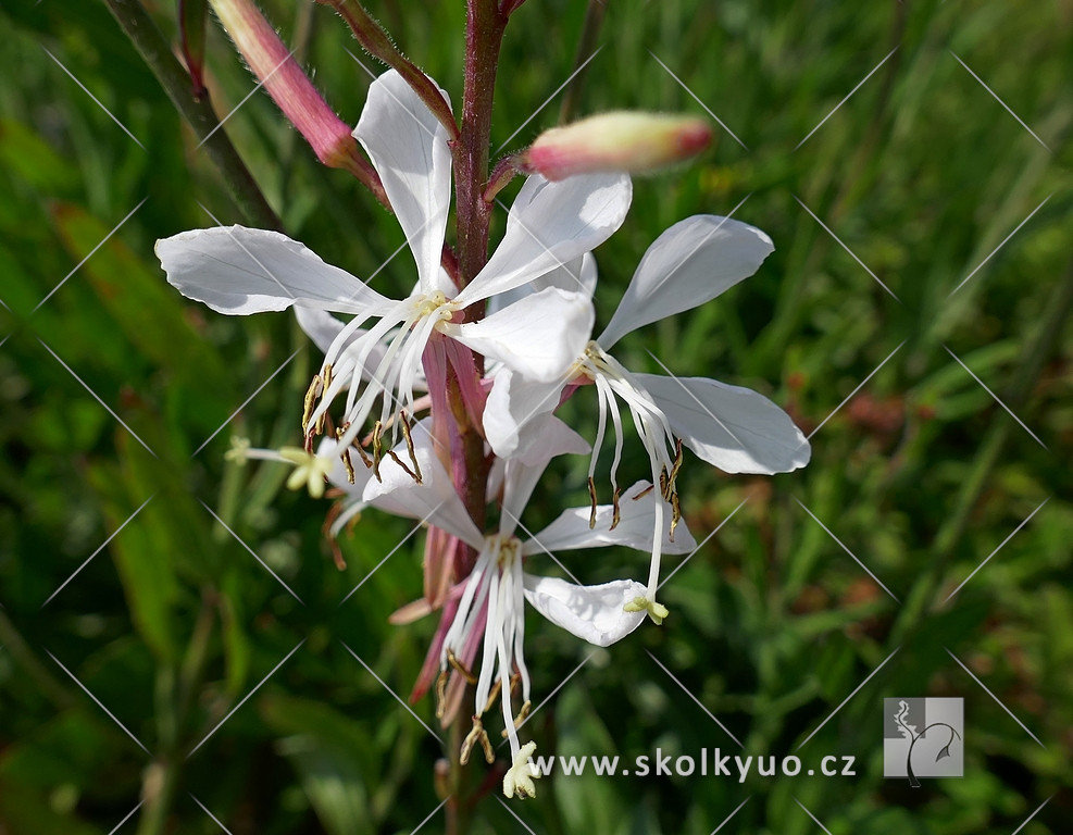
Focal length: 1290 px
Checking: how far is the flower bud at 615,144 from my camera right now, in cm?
6.9 centimetres.
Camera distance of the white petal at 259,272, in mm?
84 millimetres.
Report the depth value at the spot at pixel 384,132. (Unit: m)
0.086 metres.
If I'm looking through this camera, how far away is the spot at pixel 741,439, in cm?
8.8 centimetres.
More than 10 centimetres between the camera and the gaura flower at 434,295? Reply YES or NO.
NO.
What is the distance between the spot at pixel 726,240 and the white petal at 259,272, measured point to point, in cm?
3.1 centimetres.
